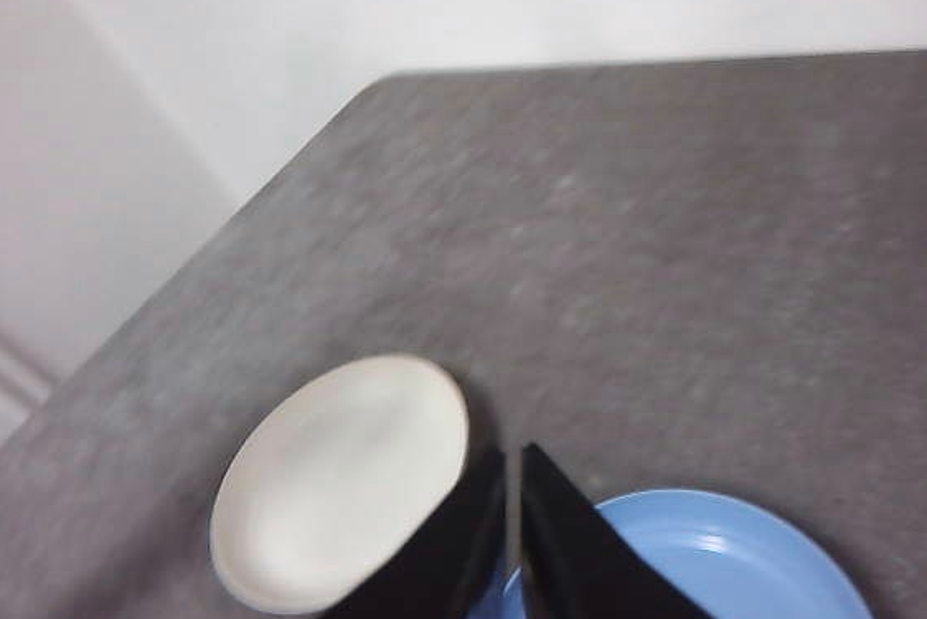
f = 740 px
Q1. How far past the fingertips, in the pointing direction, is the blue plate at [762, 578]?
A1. 20.4 centimeters

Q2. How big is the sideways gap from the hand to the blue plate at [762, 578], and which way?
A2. 13.1 centimeters right

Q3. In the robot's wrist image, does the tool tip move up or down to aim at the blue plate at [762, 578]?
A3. down

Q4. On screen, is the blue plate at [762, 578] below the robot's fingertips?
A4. yes

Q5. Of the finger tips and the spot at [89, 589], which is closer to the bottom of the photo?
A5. the spot at [89, 589]

